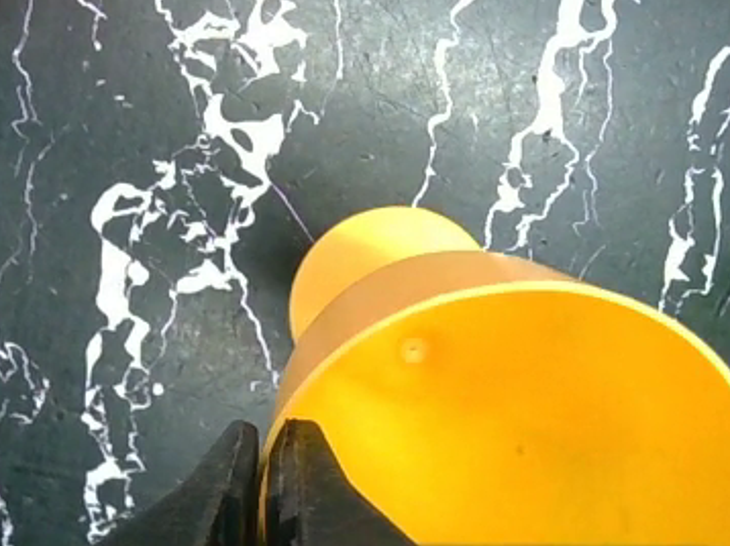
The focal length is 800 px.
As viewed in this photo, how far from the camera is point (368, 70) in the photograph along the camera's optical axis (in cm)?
27.2

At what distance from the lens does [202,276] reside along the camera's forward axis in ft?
0.918

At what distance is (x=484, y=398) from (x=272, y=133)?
5.00 inches

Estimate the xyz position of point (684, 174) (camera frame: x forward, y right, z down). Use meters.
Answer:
(0.287, 0.109, -0.033)

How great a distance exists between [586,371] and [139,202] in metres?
0.168

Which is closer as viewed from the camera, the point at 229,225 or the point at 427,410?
the point at 427,410

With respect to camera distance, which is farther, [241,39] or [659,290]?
[659,290]

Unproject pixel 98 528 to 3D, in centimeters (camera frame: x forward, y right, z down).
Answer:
(29.3, -10.2, 9.8)

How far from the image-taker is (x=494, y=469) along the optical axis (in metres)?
0.186

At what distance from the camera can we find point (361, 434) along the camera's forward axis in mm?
193

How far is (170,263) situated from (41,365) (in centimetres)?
6.1

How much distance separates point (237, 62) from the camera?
0.881 ft

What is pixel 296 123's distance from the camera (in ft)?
0.897

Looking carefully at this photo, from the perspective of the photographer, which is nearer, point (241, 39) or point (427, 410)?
point (427, 410)

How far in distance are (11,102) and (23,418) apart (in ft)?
0.367

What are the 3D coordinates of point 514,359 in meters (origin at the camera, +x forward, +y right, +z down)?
(0.183, 0.034, 0.020)

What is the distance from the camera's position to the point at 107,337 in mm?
281

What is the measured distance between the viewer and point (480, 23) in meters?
0.273

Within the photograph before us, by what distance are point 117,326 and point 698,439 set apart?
19.9 centimetres

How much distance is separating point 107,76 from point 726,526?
0.223 meters

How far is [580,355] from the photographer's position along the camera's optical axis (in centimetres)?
16.9

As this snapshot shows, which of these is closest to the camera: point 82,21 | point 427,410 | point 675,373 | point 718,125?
point 675,373

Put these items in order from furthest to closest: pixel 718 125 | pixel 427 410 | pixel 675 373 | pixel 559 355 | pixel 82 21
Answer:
1. pixel 718 125
2. pixel 82 21
3. pixel 427 410
4. pixel 559 355
5. pixel 675 373
